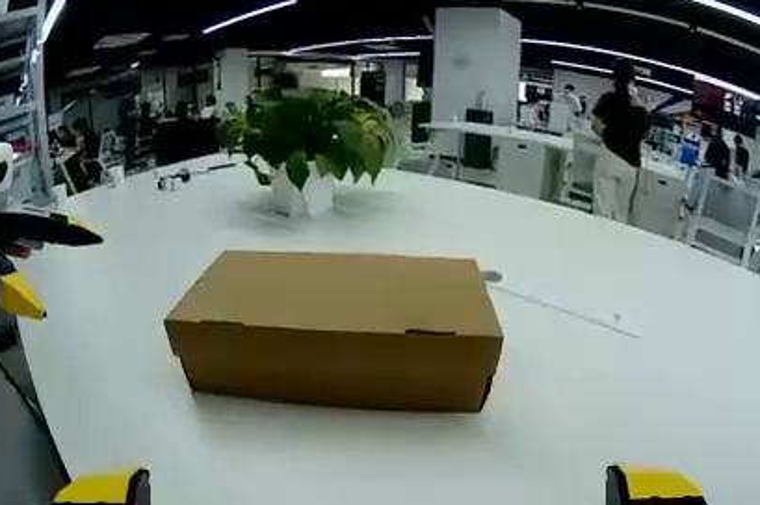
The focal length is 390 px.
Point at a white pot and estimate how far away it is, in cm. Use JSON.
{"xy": [311, 201], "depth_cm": 83.0}
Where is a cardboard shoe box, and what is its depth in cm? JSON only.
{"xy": [307, 327], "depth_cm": 31.3}
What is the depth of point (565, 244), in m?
0.737
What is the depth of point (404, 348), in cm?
31.6
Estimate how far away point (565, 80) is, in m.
5.196
